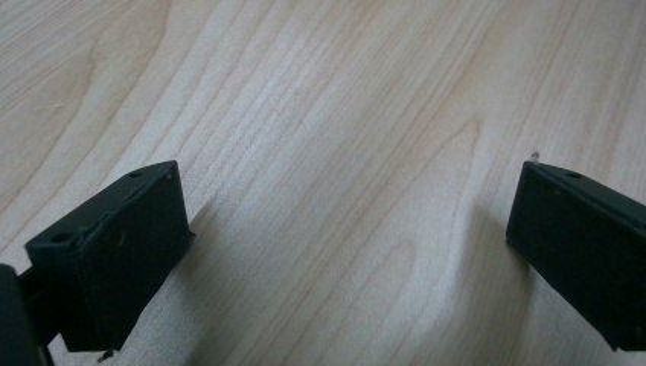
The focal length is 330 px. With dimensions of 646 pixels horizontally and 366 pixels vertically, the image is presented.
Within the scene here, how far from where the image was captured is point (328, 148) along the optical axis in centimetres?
12.0

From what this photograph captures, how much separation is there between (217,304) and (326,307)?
0.03 metres

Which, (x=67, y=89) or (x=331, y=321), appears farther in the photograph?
(x=67, y=89)

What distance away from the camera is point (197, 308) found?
0.10 metres

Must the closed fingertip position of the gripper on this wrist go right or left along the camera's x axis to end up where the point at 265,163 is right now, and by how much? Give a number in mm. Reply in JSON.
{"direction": "left", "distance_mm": 30}

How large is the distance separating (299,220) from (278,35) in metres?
0.08

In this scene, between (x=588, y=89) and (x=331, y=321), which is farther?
(x=588, y=89)

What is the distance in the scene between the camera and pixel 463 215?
11.3cm

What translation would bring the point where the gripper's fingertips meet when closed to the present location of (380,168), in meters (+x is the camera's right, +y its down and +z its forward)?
(0.010, -0.007, 0.007)

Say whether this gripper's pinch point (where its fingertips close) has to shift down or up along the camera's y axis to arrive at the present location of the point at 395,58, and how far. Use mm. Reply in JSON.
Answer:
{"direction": "up", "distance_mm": 53}

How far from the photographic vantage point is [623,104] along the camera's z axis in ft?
0.42

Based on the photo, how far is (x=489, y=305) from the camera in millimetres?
103

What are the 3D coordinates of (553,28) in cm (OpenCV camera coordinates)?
(9.9, -6.7, 14.1)

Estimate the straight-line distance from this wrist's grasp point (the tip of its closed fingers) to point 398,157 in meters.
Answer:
0.02

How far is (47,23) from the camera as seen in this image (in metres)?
0.14

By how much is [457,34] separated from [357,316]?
0.12 metres

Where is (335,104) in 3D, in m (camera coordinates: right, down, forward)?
(0.005, -0.030, 0.127)

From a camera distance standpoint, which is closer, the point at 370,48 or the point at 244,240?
the point at 244,240

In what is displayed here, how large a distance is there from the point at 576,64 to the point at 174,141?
16.2 cm

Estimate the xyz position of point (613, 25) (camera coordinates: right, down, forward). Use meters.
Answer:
(0.125, -0.068, 0.141)

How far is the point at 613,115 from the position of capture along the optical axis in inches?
4.95

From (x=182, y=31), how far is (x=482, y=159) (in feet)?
0.43

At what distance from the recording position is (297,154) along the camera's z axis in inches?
4.70

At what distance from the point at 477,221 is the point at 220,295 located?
0.09 metres

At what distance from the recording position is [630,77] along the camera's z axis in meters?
0.13
